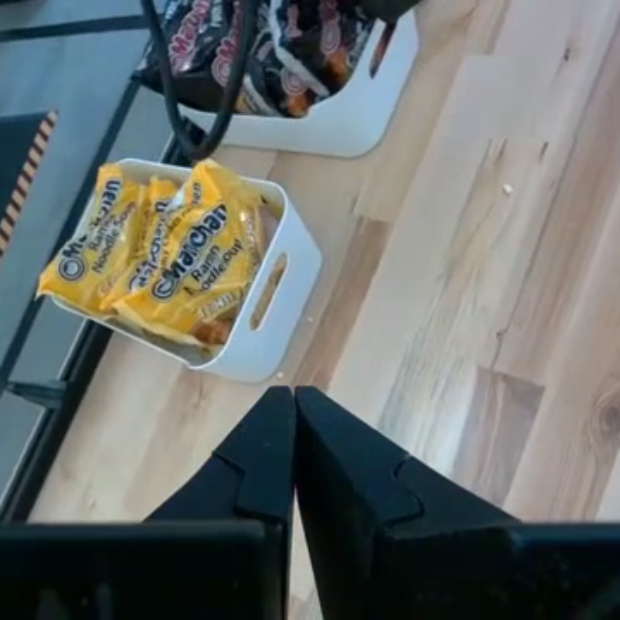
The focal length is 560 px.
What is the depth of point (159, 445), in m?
0.466
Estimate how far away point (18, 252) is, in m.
2.065
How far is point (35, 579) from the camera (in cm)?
3.5
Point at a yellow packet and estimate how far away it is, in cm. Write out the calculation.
Pixel: (92, 259)
Opposite edges: (68, 302), (130, 182)
Apparent size = √((130 - 68)² + (302 - 182)²) = 135 px
Real size ≈ 11.0 cm
Depth = focal length × real size / apparent size = 560 × 11.0 / 135 = 45.6 cm
